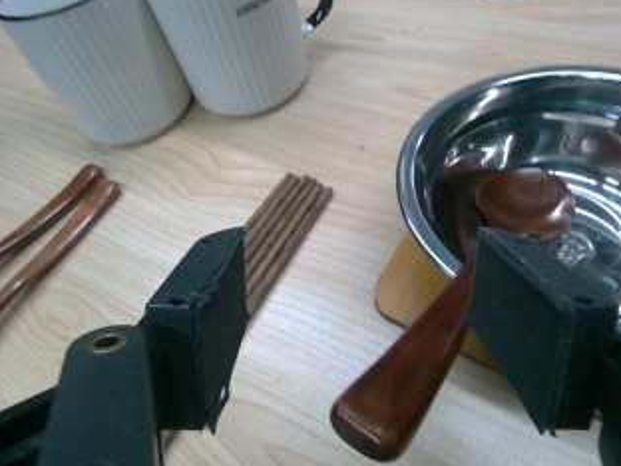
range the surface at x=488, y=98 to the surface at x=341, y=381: 144 mm
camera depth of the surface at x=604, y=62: 265 mm
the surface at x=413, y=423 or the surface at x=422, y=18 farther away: The surface at x=422, y=18
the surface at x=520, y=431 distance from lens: 155 mm
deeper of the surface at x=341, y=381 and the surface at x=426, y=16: The surface at x=426, y=16
